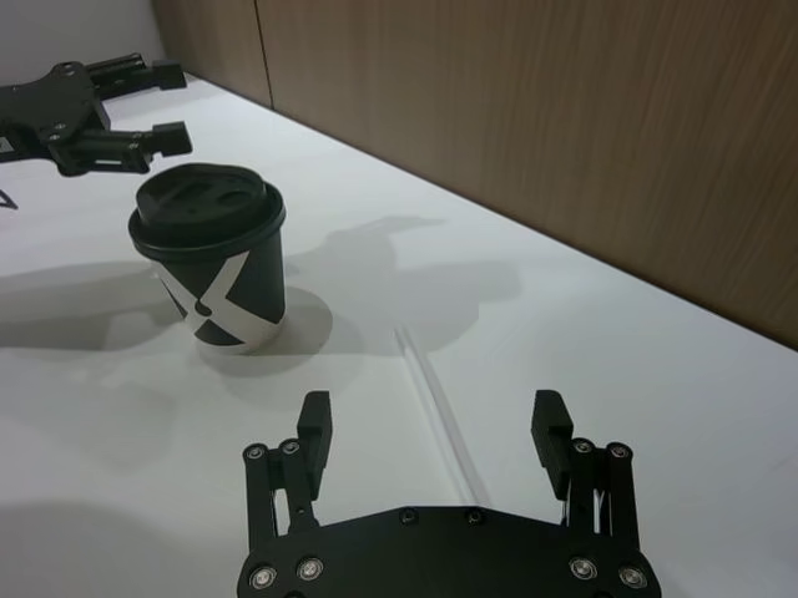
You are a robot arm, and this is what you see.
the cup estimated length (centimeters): 12
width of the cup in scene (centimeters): 7
